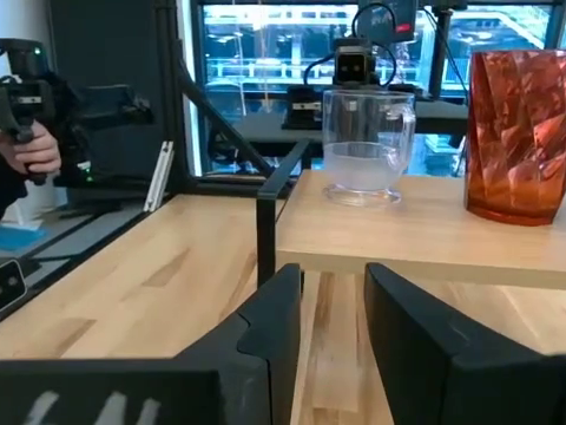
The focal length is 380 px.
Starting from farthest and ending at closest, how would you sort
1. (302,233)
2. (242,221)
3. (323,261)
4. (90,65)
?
1. (90,65)
2. (242,221)
3. (302,233)
4. (323,261)

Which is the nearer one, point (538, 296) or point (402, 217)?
point (402, 217)

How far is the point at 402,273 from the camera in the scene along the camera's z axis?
21.4 cm

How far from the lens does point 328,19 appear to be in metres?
3.464

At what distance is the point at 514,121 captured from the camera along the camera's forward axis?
9.33 inches

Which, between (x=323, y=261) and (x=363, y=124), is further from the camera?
(x=363, y=124)

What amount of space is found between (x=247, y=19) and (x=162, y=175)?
131.67 inches

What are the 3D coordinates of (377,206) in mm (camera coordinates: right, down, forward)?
(74, -5, 294)

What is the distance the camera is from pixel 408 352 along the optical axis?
0.241ft

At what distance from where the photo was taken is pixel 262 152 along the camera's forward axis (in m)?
1.125

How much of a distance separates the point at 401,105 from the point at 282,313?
22.5 cm

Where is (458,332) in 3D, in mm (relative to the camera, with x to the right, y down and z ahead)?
(31, 21, 65)

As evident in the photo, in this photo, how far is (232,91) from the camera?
381.2cm

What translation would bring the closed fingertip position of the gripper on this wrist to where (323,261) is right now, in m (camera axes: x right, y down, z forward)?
(0.008, 0.009, 0.110)

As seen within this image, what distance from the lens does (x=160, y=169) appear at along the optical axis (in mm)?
754

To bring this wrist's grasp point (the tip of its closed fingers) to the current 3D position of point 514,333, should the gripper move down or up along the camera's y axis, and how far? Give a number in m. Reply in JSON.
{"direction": "down", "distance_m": 0.105}

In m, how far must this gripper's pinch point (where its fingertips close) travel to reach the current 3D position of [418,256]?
0.121

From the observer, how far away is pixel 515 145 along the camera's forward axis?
0.793 feet

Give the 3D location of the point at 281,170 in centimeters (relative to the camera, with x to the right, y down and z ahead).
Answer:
(-0.1, -2.8, 26.1)

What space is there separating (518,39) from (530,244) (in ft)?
12.216

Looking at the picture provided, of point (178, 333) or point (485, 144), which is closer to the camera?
point (485, 144)

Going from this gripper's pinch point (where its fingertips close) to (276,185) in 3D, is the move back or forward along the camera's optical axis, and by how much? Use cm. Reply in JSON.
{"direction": "forward", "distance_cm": 11.7}

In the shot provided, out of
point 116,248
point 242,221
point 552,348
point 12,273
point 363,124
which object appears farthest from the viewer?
point 242,221

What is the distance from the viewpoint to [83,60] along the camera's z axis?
2311 millimetres

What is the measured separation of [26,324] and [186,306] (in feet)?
0.518

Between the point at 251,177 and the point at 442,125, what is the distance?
0.599 meters

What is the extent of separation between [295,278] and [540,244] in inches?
8.20
